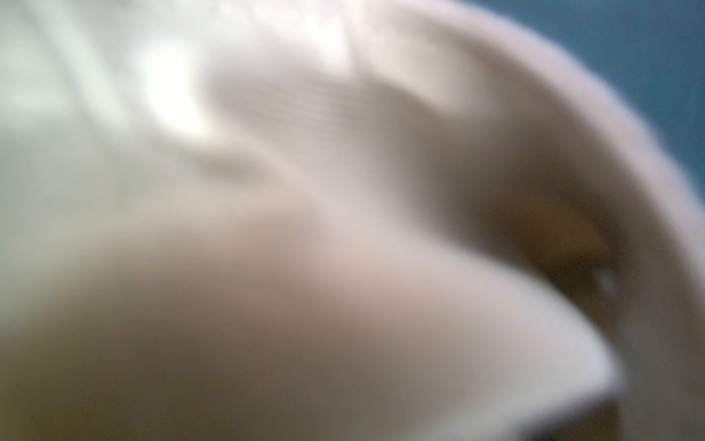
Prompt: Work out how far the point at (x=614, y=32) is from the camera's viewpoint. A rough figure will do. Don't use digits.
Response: Eight centimetres.

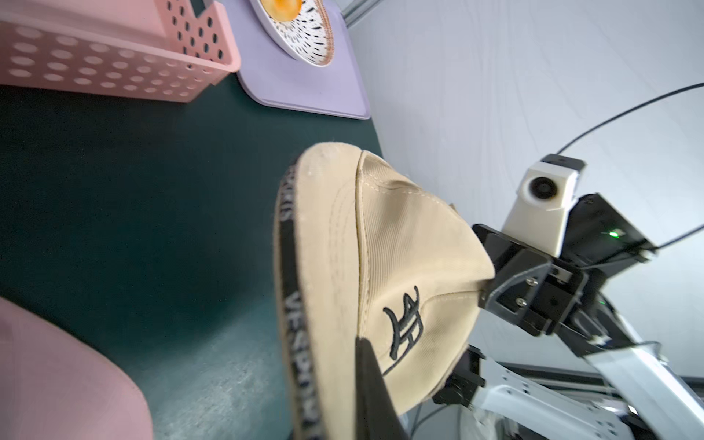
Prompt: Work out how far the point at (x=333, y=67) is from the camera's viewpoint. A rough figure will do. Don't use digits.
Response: Fifty-four centimetres.

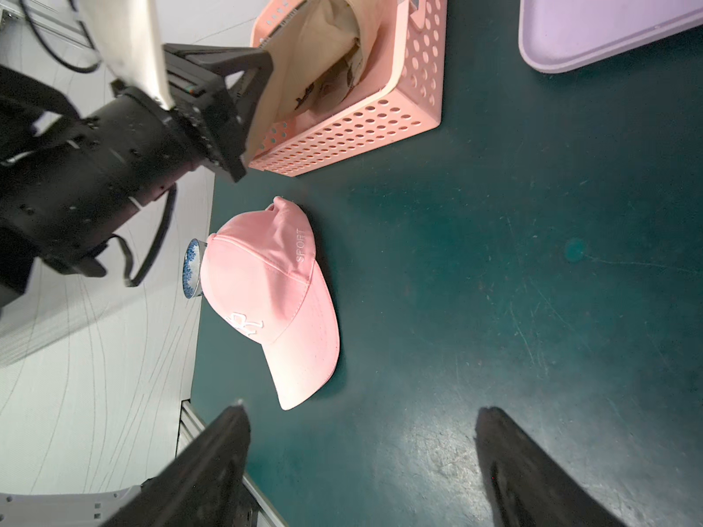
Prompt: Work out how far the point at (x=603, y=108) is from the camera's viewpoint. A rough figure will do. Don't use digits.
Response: Twenty centimetres.

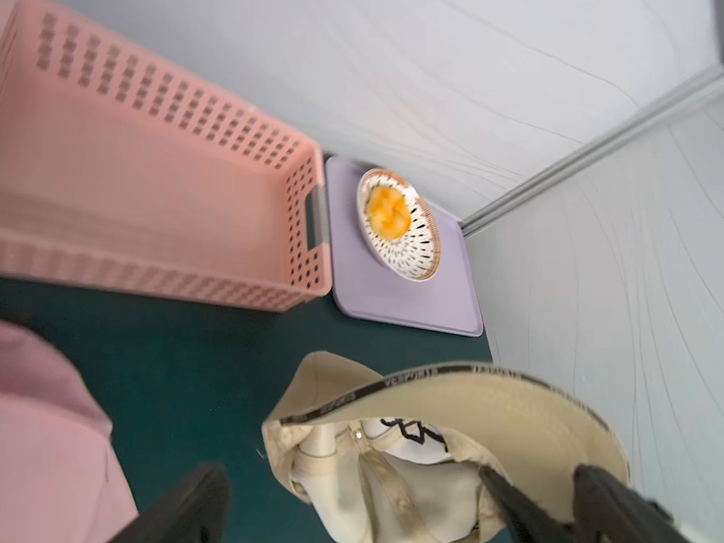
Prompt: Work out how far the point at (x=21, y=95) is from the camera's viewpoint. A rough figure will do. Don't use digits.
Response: Thirty-seven centimetres.

